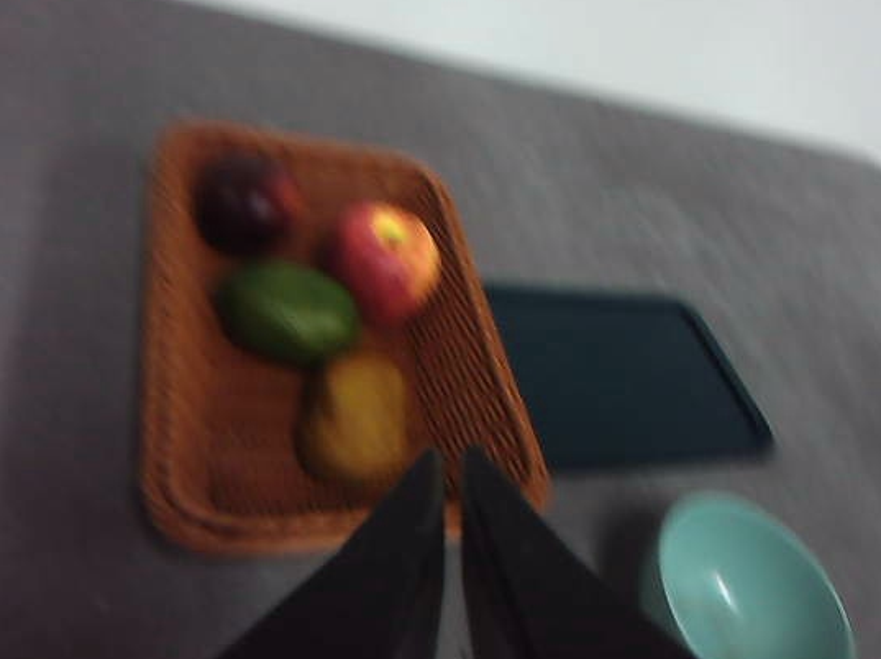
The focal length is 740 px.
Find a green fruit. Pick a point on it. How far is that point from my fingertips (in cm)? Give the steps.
Where the fingertips would meet: pixel (459, 470), depth ≈ 12.3 cm
Green fruit: pixel (283, 310), depth ≈ 40.4 cm
Ahead = object depth - fingertip depth = 40.4 - 12.3 = 28.1 cm
Right of the fingertips ≈ -9.4 cm
Down from the fingertips ≈ -1.9 cm
Straight-line distance = sqrt(ahead^2 + right^2 + down^2) = sqrt(28.1^2 + (-9.4)^2 + (-1.9)^2) = 29.7 cm
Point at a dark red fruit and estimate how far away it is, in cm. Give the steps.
Pixel: (246, 199)
Opposite edges: (196, 204), (301, 204)
Apparent size = 301 - 196 = 105 px
Physical size ≈ 6.2 cm
Depth = focal length * physical size / apparent size = 740 * 6.2 / 105 = 43.7 cm
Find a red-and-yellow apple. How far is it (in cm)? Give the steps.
Pixel: (384, 249)
Opposite edges: (350, 206), (420, 307)
Apparent size = sqrt((420 - 350)^2 + (307 - 206)^2) = 123 px
Physical size ≈ 7.6 cm
Depth = focal length * physical size / apparent size = 740 * 7.6 / 123 = 45.7 cm
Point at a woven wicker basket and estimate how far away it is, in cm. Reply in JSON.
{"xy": [228, 487], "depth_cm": 37.3}
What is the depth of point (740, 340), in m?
0.665
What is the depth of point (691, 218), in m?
0.787
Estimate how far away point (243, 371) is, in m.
0.422
